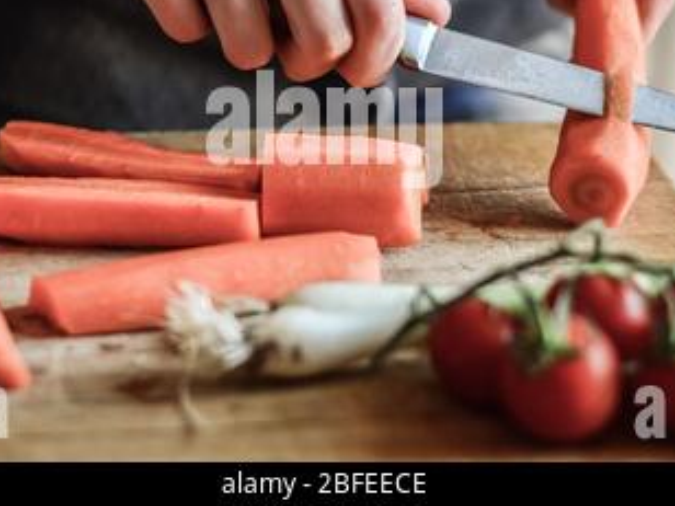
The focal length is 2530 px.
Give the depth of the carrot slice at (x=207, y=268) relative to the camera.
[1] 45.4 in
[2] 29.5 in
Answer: [2] 29.5 in
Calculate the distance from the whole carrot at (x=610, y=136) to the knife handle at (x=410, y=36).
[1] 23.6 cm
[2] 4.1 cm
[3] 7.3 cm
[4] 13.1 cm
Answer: [3] 7.3 cm
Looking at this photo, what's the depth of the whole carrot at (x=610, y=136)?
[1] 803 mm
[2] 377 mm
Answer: [1] 803 mm
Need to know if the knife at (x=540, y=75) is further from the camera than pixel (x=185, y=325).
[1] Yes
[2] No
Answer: [1] Yes
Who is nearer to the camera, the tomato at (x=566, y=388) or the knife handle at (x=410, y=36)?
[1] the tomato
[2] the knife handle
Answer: [1] the tomato
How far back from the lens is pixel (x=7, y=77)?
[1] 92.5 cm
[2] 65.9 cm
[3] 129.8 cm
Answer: [1] 92.5 cm
